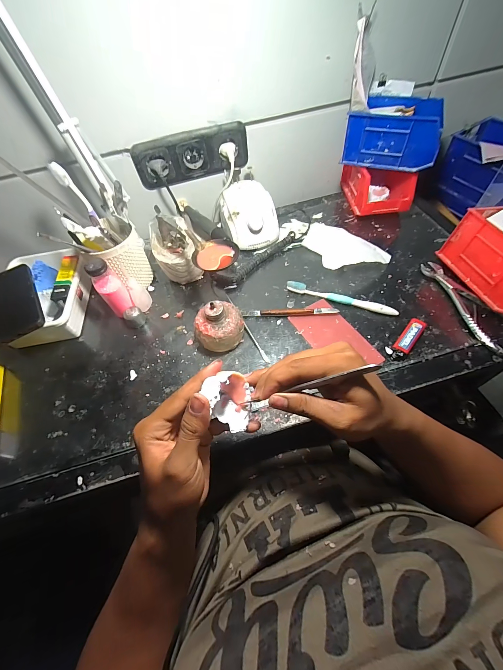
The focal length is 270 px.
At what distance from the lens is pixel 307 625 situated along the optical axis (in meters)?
0.203

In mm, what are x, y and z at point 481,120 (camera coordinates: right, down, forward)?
(542, -506, 640)

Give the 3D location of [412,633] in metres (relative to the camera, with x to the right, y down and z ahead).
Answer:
(0.106, 0.197, 0.179)

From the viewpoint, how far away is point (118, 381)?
1.376 feet

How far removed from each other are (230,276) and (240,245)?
7.8 cm

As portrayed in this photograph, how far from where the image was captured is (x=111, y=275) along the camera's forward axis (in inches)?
17.51

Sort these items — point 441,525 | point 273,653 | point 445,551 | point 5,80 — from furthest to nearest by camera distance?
point 5,80
point 441,525
point 445,551
point 273,653

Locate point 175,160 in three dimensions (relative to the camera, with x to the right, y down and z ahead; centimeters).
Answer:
(-14.7, -33.7, 52.4)

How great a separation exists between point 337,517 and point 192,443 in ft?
0.582

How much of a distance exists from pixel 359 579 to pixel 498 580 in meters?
0.096

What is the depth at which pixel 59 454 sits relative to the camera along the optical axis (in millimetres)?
365

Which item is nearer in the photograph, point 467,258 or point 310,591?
point 310,591

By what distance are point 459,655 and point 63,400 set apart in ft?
1.586

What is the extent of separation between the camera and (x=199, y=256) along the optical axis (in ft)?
1.356

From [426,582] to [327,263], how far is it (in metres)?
0.420

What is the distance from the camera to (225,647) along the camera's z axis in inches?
8.13

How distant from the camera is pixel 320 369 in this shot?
24.5 centimetres

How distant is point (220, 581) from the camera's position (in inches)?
11.11

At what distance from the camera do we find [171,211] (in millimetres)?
590

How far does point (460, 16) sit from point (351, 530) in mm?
831

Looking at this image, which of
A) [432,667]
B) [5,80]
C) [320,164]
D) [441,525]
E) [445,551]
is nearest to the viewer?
[432,667]

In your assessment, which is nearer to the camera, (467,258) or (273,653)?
(273,653)

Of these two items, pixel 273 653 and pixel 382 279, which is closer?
pixel 273 653
